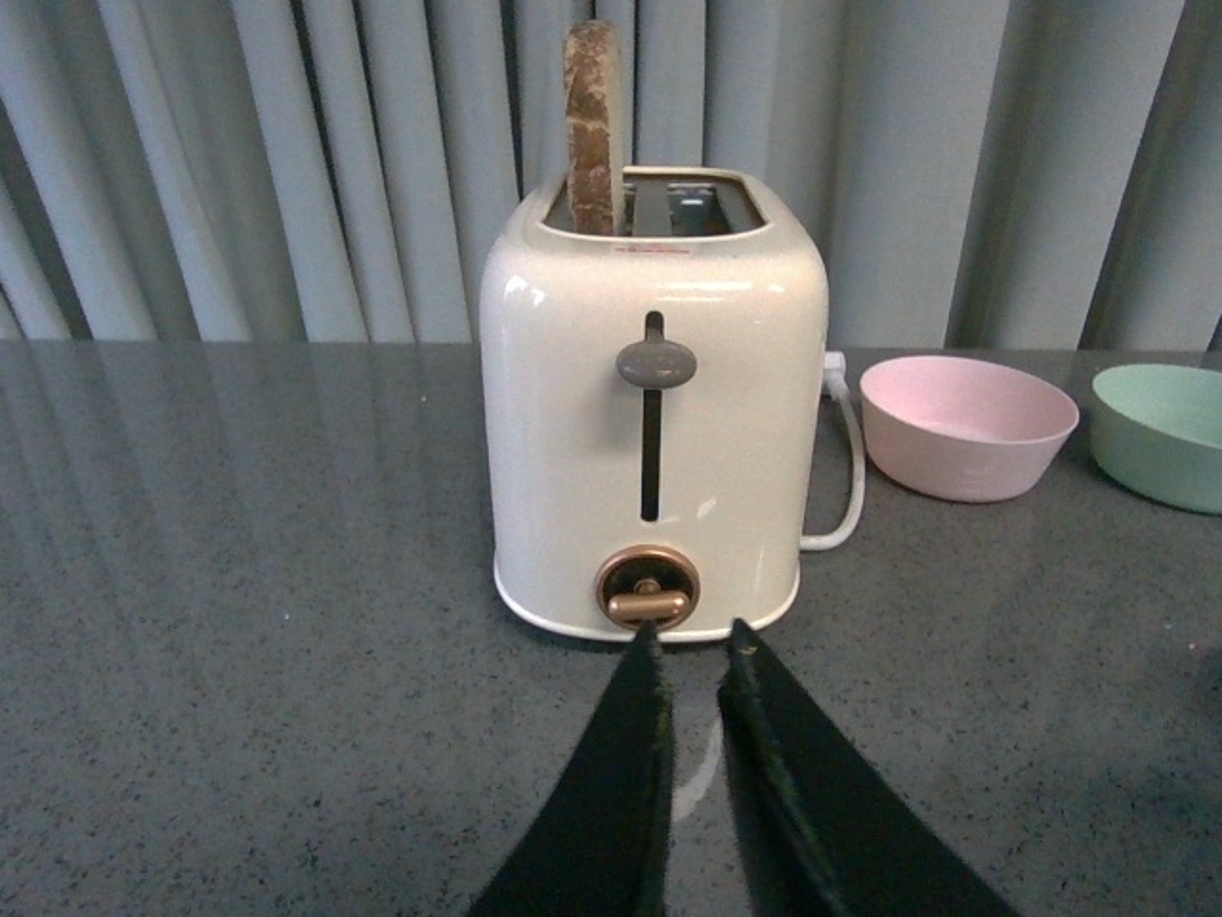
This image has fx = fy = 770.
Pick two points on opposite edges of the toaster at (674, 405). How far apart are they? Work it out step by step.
Physical size ≈ 11.7 cm
Opposite edges: (485, 405), (816, 405)
Size in pixels = 816 − 485 = 331 px
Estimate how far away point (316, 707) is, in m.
0.290
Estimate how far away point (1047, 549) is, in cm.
38.0
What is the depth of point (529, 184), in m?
0.576
